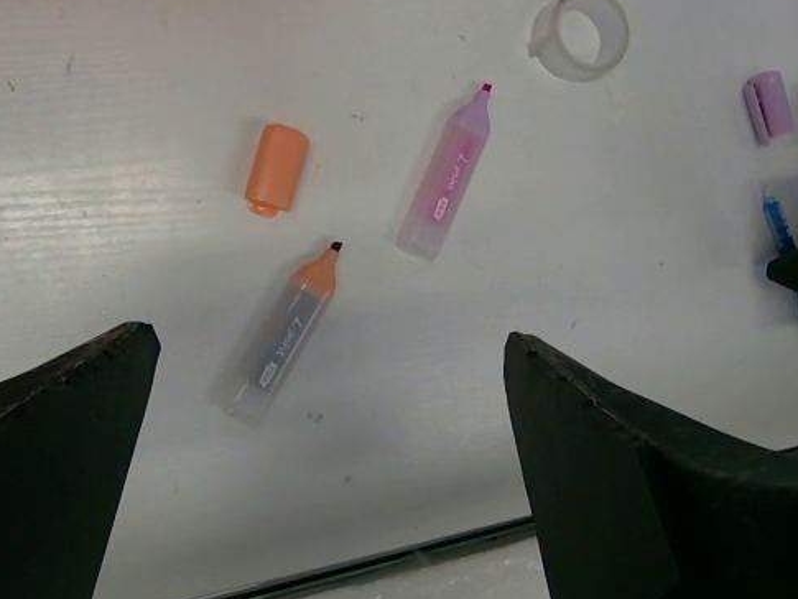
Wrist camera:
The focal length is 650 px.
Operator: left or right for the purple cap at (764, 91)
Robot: right
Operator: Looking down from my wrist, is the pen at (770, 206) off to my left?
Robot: No
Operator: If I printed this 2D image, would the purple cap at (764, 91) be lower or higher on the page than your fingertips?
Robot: Higher
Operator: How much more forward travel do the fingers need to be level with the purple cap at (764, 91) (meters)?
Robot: 0.261
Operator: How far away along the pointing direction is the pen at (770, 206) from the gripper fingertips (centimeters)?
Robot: 21.8
